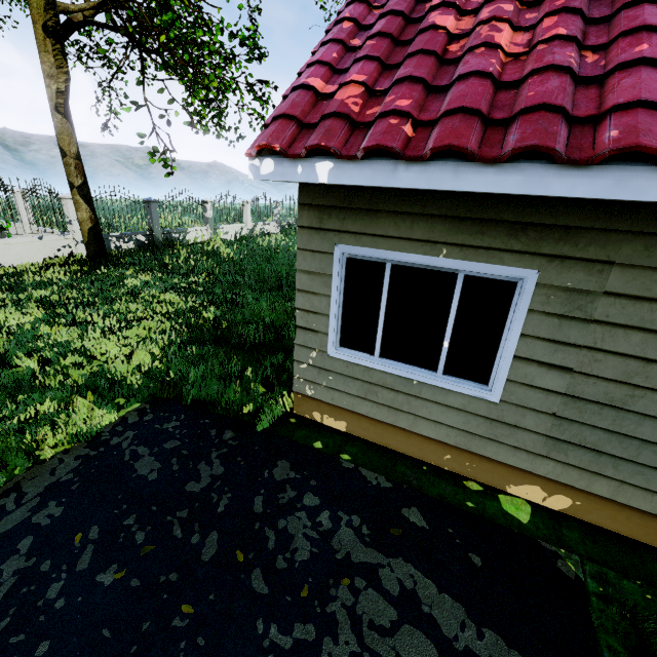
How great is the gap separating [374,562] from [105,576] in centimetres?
224

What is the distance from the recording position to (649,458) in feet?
9.84

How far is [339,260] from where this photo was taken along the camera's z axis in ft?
12.2

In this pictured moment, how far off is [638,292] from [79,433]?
5.79 meters

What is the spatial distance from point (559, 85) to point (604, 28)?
0.93m

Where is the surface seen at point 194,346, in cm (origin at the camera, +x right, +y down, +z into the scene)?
(-248, 33, 608)

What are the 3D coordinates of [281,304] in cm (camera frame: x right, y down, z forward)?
(-123, -64, 865)

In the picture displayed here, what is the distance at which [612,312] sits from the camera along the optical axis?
278 cm

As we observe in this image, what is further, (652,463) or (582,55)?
(652,463)

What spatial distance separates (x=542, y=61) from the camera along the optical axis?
2580mm

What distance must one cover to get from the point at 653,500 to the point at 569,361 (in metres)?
1.56

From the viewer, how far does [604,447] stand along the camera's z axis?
3.13 m

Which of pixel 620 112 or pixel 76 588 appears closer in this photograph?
pixel 620 112

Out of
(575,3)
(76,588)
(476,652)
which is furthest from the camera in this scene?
(575,3)

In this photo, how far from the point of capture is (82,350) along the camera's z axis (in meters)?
5.73

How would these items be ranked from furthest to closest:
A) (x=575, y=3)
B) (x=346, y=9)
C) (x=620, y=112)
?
(x=346, y=9) → (x=575, y=3) → (x=620, y=112)

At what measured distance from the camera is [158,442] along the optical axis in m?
4.06

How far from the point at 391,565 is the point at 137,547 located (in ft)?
7.39

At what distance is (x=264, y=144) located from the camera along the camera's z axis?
10.0ft

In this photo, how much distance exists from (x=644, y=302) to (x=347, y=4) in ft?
15.2

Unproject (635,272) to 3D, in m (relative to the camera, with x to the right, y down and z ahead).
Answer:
(2.46, -0.45, 2.63)

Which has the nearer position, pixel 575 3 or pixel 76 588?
pixel 76 588

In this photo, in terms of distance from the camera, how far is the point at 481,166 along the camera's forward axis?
8.06ft
